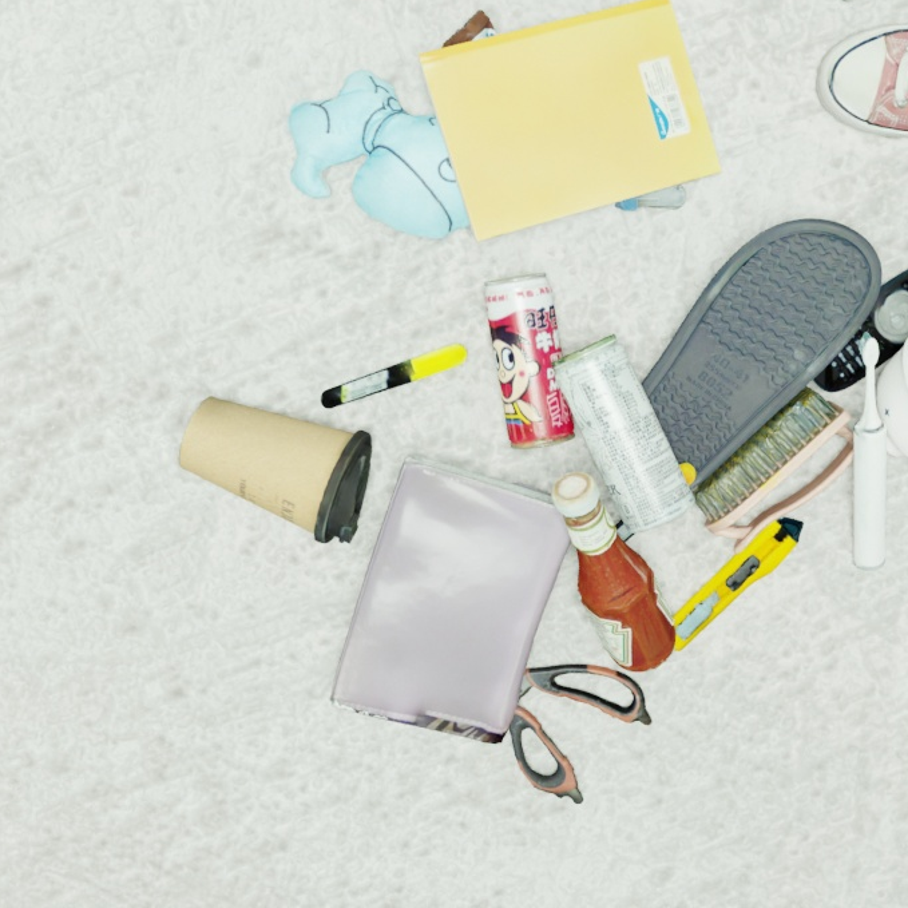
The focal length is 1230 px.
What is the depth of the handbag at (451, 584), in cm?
96.0
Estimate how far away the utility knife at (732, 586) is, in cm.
103.0
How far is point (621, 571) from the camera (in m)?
0.918
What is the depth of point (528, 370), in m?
0.940
